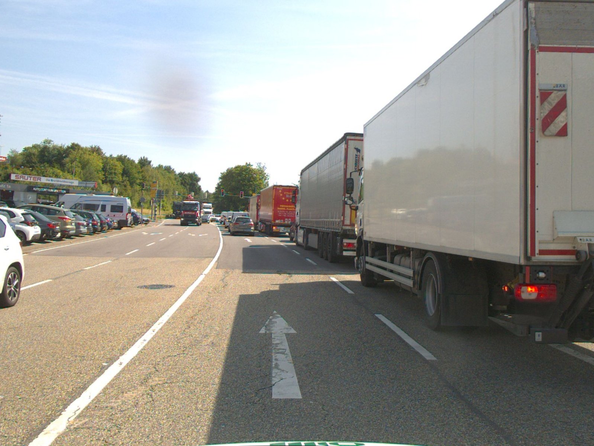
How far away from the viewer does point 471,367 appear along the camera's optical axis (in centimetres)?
644

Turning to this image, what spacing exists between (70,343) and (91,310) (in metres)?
2.62

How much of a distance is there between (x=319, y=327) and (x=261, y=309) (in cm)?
193

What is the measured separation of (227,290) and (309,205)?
15990mm

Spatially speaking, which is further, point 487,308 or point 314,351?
point 487,308

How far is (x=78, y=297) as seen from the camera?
11.1 m

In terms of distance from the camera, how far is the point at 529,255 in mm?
5623

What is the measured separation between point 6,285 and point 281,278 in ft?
23.6

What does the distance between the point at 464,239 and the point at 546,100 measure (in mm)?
2522

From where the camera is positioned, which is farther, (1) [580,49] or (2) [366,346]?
(2) [366,346]

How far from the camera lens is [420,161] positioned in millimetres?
9204

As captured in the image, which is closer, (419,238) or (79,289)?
(419,238)

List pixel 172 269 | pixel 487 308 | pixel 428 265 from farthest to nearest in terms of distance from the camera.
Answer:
1. pixel 172 269
2. pixel 428 265
3. pixel 487 308

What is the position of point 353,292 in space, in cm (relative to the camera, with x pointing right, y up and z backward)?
(123, -142, -1296)

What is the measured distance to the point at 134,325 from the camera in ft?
27.6

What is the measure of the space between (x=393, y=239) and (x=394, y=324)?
7.62ft

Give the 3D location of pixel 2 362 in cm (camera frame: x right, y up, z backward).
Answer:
(-309, -139, -623)

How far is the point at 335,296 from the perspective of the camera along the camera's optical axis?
1217 cm

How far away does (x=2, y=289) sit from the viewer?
31.5ft

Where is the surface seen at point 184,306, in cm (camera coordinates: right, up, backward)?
(-194, -137, -1035)

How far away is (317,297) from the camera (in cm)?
1195

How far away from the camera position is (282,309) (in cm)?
1021

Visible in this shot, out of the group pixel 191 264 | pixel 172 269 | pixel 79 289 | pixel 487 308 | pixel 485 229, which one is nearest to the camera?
pixel 485 229
